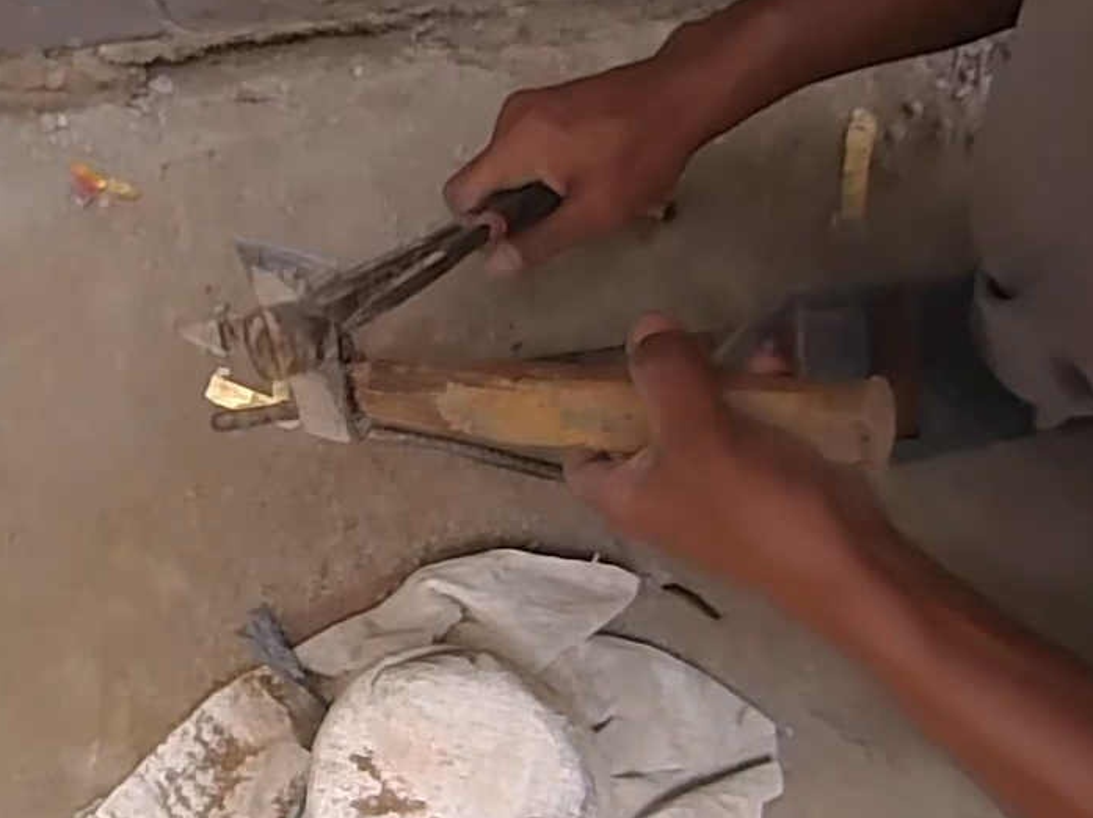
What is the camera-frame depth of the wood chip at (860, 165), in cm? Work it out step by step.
Opposite edges: (865, 108), (846, 223)
True size across the line of sight ~ 7.5 cm
Apparent size = sqrt((865 - 846)**2 + (223 - 108)**2) = 117 px
Focal length ~ 960 px
Depth = focal length * true size / apparent size = 960 * 7.5 / 117 = 61.5 cm
